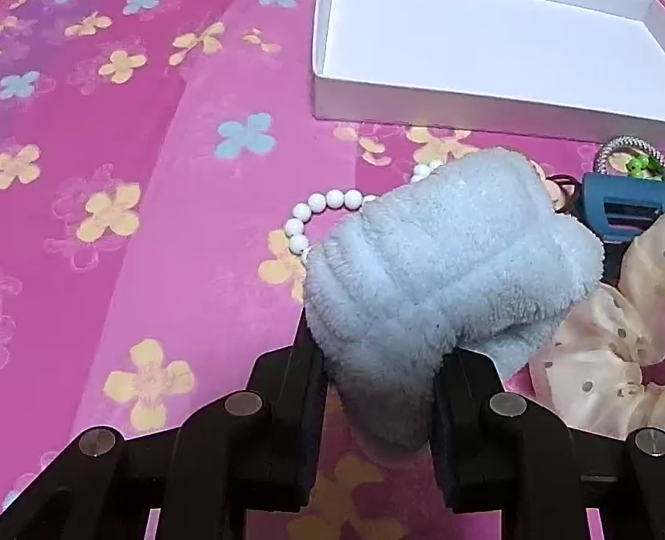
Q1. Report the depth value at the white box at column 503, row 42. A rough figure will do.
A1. 33 centimetres

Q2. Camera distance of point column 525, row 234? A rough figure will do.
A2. 9 centimetres

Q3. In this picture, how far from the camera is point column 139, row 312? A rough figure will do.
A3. 21 centimetres

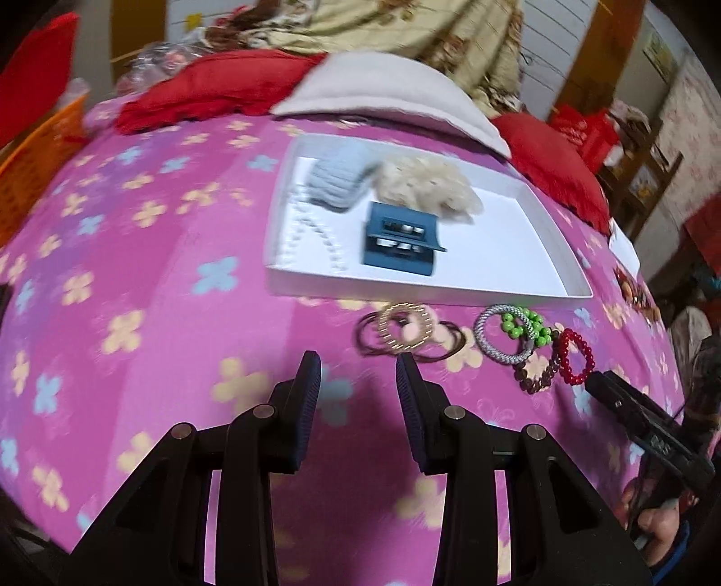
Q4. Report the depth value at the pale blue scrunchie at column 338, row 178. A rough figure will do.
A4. 23 centimetres

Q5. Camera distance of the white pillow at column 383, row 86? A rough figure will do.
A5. 36 centimetres

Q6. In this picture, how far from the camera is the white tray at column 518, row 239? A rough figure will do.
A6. 31 centimetres

